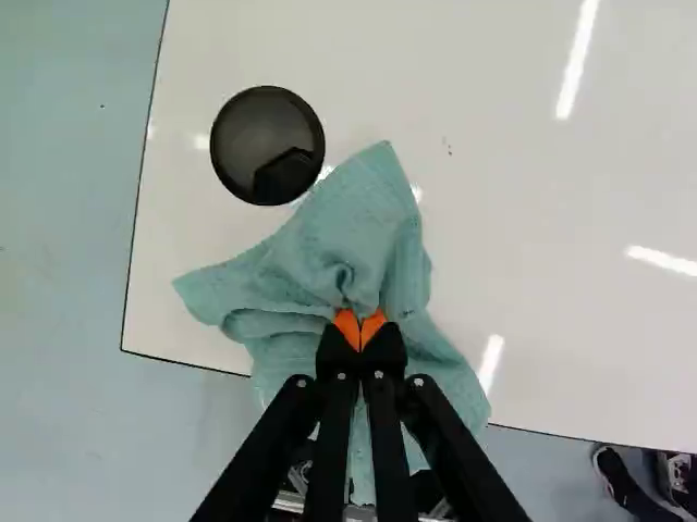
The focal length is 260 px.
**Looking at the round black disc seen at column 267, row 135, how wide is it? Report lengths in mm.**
89 mm

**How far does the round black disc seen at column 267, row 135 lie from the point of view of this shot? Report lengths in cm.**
20.1 cm

